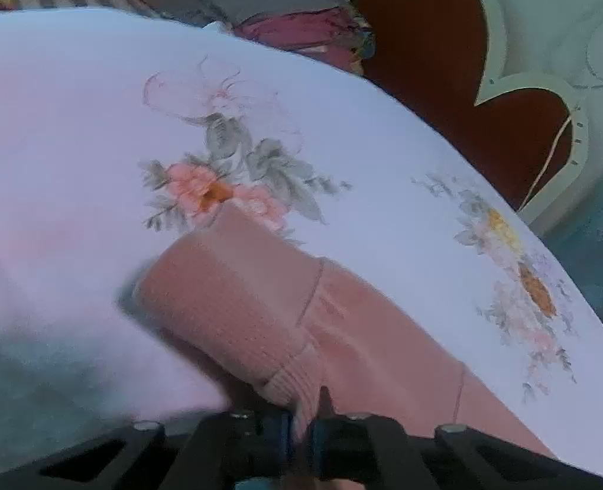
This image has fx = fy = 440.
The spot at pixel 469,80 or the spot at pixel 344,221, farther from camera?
The spot at pixel 469,80.
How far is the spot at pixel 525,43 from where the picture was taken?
46.1 in.
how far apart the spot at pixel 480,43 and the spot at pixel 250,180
52.0 in.
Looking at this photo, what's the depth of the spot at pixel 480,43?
48.3 in.
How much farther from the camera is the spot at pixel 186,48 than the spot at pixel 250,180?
3.0 in.
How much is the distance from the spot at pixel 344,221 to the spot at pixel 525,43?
51.8 in.
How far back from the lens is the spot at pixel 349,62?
50.5 in.
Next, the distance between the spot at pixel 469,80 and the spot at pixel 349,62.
15.0 in.
